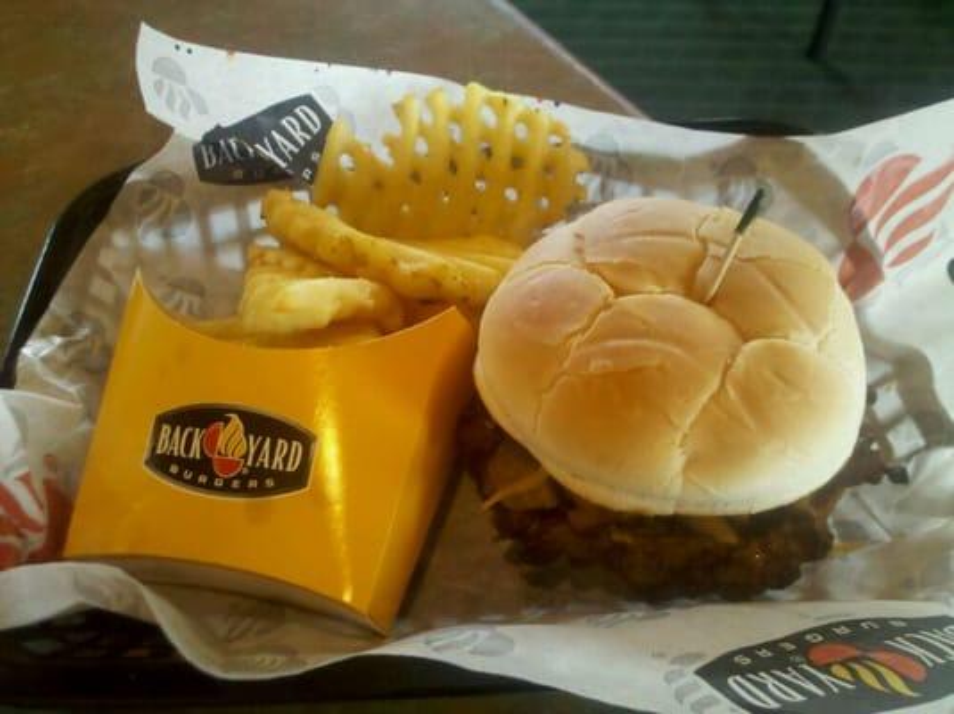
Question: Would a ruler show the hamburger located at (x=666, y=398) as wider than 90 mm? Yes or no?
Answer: Yes

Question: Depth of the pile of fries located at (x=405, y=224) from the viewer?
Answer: 527 mm

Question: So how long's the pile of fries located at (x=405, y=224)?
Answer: 134 mm

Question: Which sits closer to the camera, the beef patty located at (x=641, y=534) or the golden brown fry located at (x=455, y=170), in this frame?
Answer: The beef patty

